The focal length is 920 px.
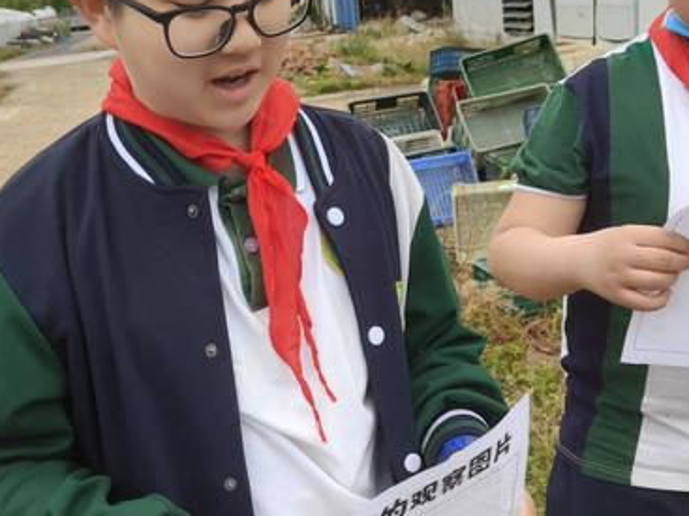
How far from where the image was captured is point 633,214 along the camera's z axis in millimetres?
1555

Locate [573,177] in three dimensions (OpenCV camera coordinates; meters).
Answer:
(0.38, -0.13, 1.55)

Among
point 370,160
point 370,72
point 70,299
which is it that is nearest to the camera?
point 70,299

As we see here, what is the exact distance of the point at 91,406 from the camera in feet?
3.77

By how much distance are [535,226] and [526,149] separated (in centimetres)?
14

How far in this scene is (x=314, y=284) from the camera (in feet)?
4.04

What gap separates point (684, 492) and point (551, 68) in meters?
6.02

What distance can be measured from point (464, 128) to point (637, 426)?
509 cm

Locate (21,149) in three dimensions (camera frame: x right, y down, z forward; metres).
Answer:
(-4.24, -1.43, 11.84)

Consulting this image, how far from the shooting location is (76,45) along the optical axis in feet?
116

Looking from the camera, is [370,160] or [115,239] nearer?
[115,239]

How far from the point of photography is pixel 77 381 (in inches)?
44.3

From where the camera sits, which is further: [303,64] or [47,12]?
[47,12]

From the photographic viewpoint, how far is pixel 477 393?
1.34m

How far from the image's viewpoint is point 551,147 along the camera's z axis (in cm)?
157

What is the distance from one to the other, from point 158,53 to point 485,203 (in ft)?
13.8

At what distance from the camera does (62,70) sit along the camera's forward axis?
2350 centimetres

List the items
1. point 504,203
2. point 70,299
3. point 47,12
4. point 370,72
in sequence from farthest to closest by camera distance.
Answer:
point 47,12, point 370,72, point 504,203, point 70,299

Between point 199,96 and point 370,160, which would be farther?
point 370,160

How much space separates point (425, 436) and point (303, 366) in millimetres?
225

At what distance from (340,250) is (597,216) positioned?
0.57 meters

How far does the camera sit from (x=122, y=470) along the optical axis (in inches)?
45.8

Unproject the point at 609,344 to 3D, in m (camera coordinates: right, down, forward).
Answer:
(0.45, 0.15, 1.61)
